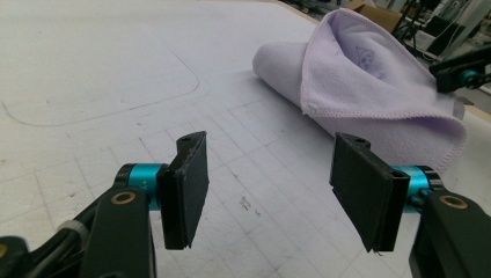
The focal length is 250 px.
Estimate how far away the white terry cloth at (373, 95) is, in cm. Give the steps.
True size ≈ 14.6 cm
Endpoints: (309, 43), (453, 159)
Apparent size = √((453 − 309)² + (159 − 43)²) = 185 px
Depth = focal length × true size ÷ apparent size = 250 × 14.6 ÷ 185 = 19.7 cm
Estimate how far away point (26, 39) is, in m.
0.225
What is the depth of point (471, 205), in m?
0.064
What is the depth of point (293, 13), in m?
0.510
